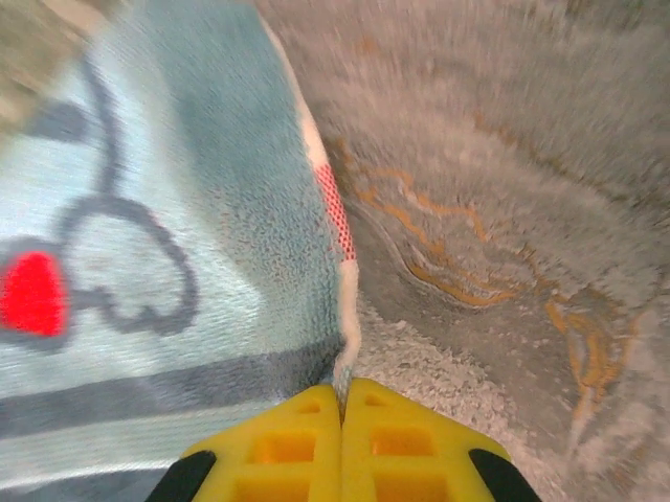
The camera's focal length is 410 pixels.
Find out if the spot at pixel (188, 45) is farther than 0.1 meters from the camera
Write 1 for yes and 0 for no.
1
camera to the spot at pixel (304, 32) distance pls
0.146 meters.
I need the actual distance from the spot at pixel (531, 120) to the spot at pixel (304, 32), not the on-screen one.
0.084 meters.
From the camera's point of view, is the spot at pixel (316, 439) or the spot at pixel (361, 96) farther away?
The spot at pixel (361, 96).
What depth would a depth sensor at the camera report for the spot at pixel (531, 120)?
0.130 meters.
